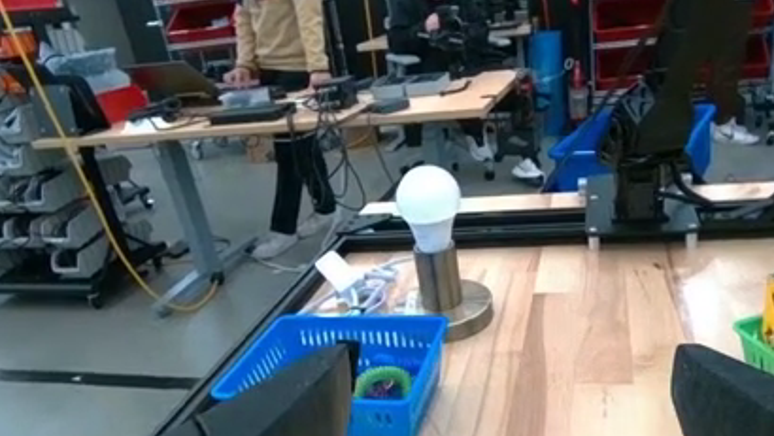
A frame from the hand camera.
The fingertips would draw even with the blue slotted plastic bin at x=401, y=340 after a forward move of 35.6 centimetres.
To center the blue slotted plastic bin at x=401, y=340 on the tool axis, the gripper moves 6.1 centimetres to the left and 17.1 centimetres down.
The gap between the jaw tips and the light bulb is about 43.9 centimetres.
